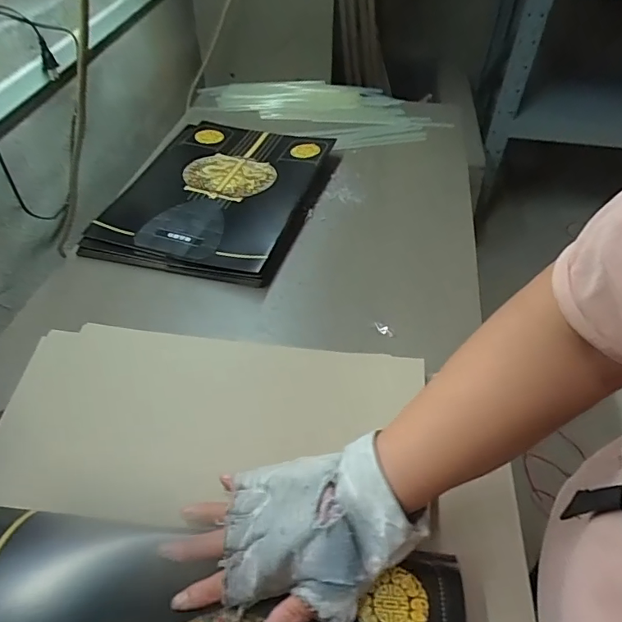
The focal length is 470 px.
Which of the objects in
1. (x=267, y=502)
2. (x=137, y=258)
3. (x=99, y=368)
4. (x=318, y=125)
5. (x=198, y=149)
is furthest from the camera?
(x=318, y=125)

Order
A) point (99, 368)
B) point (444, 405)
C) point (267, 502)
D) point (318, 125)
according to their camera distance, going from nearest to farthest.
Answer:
point (444, 405)
point (267, 502)
point (99, 368)
point (318, 125)

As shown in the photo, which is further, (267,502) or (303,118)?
(303,118)

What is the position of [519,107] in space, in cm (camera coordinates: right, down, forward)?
(73.9, -72.4, 168.4)

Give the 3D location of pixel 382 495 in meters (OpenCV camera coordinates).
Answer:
(0.052, 0.133, 0.341)

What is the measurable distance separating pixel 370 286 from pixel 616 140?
158.8 cm

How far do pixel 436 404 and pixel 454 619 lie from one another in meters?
0.167

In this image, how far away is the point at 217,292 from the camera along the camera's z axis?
2.172 ft

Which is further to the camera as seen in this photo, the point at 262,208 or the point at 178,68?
the point at 178,68

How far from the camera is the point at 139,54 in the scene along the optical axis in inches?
41.08

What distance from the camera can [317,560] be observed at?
334 millimetres

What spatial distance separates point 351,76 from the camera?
2274 millimetres

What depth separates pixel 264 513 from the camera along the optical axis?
37.8 centimetres

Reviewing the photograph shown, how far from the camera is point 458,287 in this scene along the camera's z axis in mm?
732

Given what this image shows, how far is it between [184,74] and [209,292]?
77.9cm

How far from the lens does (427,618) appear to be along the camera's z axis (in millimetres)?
354

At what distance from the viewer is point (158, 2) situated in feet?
3.446

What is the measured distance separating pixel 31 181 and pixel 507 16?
2.294m

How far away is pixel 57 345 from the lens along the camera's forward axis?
0.533 meters

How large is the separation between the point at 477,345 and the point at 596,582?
0.499 ft

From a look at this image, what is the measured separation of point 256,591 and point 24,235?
684mm

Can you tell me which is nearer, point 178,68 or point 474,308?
point 474,308

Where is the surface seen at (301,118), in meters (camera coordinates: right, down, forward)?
(-0.021, -0.420, 1.036)
